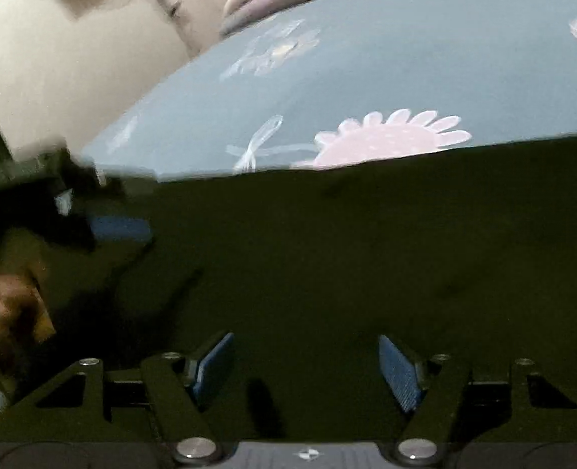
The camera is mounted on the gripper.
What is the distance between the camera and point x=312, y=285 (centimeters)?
19.6 centimeters
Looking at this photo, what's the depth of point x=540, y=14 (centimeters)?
32.1 centimeters
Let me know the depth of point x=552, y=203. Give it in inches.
5.6 inches
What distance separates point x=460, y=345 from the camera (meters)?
0.132 meters
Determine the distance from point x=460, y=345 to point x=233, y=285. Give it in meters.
0.140 meters
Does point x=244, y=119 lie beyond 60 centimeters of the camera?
no
